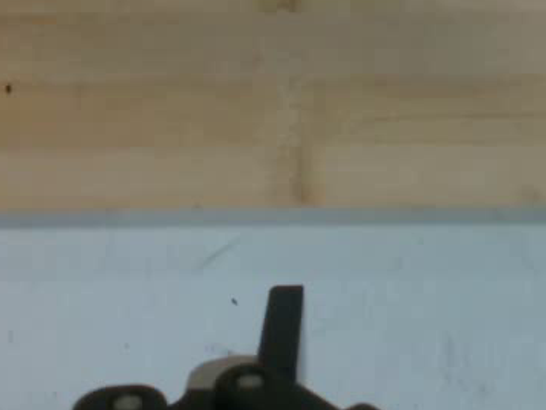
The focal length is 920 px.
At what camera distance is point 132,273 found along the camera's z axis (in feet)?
1.131

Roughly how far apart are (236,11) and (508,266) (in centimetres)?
13.4

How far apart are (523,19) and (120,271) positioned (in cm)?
16.9

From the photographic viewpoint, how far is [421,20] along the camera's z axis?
0.983 ft

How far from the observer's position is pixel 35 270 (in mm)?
348

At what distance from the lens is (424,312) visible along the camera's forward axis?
0.335 metres

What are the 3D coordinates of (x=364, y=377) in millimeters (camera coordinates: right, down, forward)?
(33, 62, 337)

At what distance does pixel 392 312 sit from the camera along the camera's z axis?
1.103ft

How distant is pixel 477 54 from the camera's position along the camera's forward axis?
0.301m

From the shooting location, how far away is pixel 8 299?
13.73 inches

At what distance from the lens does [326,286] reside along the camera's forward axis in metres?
0.338

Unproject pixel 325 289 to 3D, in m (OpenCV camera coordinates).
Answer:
(0.019, 0.031, 0.338)

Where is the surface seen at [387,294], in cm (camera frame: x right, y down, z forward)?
(4.2, 3.3, 33.6)

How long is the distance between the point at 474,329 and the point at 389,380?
0.118ft

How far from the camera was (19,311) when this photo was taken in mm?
348

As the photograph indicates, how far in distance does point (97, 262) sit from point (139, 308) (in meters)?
0.023

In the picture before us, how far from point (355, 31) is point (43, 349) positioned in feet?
0.528
